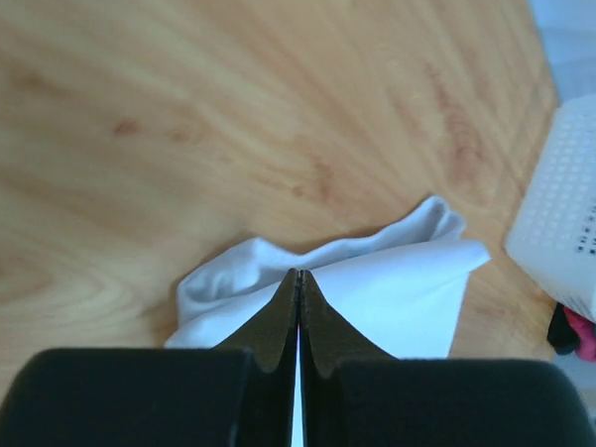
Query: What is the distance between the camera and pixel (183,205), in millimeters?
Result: 173
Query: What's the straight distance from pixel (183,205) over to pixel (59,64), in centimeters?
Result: 6.9
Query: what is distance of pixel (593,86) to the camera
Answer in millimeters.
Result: 418
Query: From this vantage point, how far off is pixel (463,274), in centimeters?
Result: 28.3
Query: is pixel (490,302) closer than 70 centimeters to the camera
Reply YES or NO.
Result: YES
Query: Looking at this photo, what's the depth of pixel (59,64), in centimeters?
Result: 13.1
